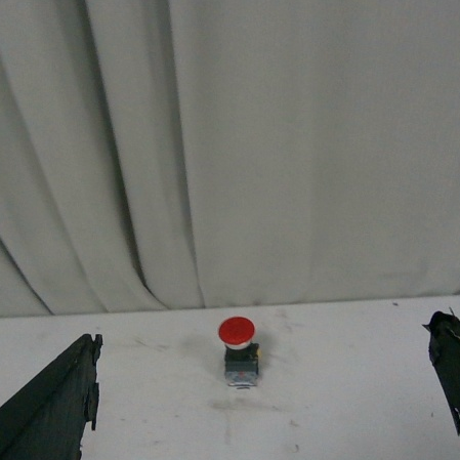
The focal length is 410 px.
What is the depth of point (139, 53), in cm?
34.5
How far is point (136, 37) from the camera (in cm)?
33.7
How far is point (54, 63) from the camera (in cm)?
34.8
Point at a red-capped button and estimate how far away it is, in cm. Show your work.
Pixel: (237, 329)
Edges: (225, 343), (248, 320)
Apparent size = √((248 − 225)² + (343 − 320)²) = 33 px
Actual size ≈ 3.5 cm
Depth = focal length × actual size / apparent size = 410 × 3.5 / 33 = 43.5 cm
